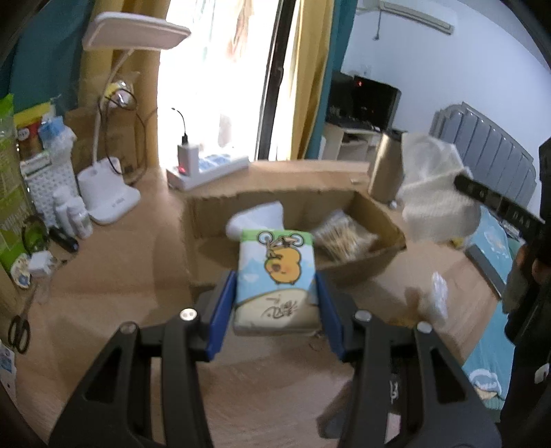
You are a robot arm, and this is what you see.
> Which one is more distant from the lens: the surface at (193,156) or the surface at (171,97)?
surface at (171,97)
> please estimate depth for the surface at (322,107)
Report lengths in cm. Digits only.
102.5
> between the surface at (349,190) and the surface at (248,338) which is further from camera
surface at (349,190)
> Work out how far the surface at (189,344) is from the camera's viewpoint. Report lengths in cm. Digits only.
6.4
> How far into the scene is the surface at (426,165), counting from the camera? Report lengths in cm. Digits only.
19.7
